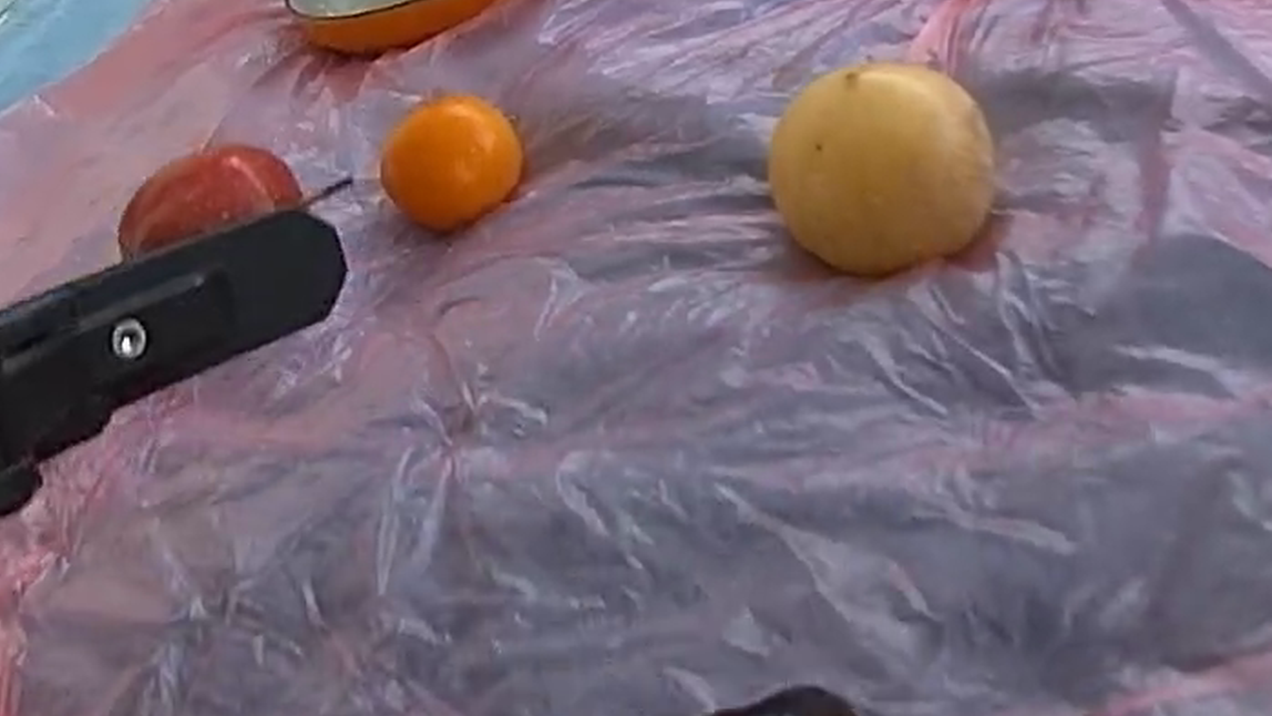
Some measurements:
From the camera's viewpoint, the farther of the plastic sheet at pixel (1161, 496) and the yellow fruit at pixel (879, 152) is the yellow fruit.
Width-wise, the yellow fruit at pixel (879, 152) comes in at two inches.
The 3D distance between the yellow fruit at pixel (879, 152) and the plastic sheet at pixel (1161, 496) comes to four inches.
